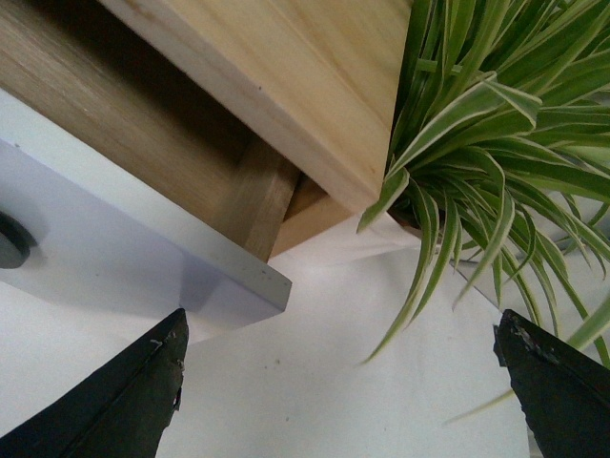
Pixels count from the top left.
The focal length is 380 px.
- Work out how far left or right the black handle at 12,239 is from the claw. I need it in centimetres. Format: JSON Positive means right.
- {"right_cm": -8.3}
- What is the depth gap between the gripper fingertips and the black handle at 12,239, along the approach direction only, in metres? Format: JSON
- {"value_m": 0.007}
